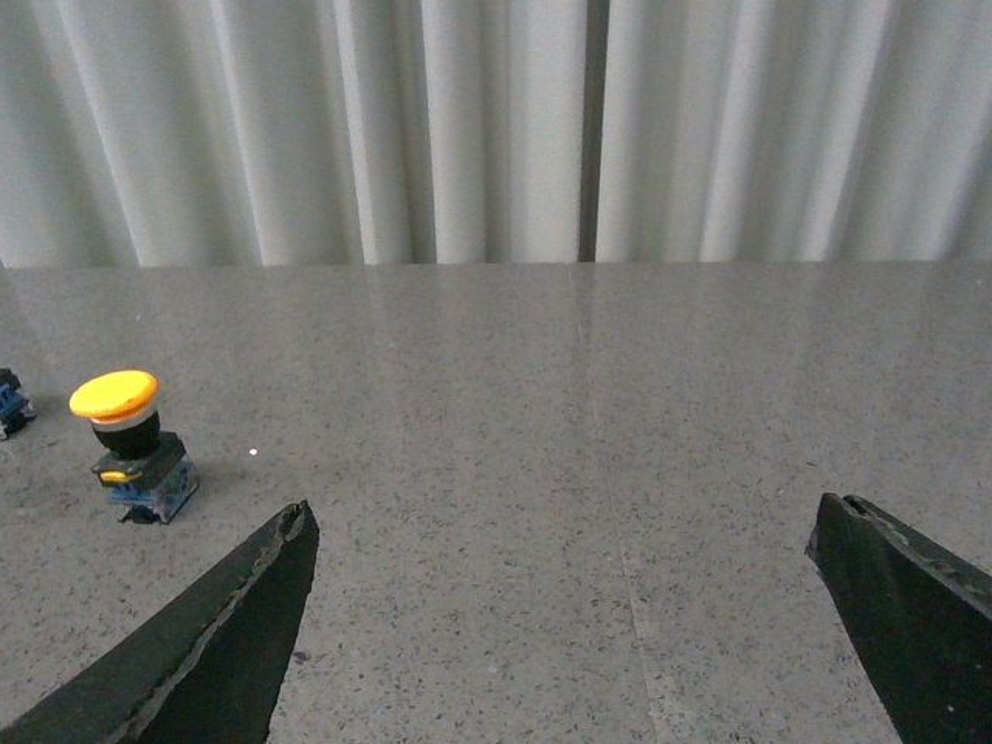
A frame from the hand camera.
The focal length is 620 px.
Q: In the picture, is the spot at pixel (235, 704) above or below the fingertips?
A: below
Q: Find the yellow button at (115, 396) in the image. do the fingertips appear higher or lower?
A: lower
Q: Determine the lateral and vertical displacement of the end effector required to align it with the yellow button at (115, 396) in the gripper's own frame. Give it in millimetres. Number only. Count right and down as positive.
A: (-195, 88)
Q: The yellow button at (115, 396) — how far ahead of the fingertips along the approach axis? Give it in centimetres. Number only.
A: 17.9
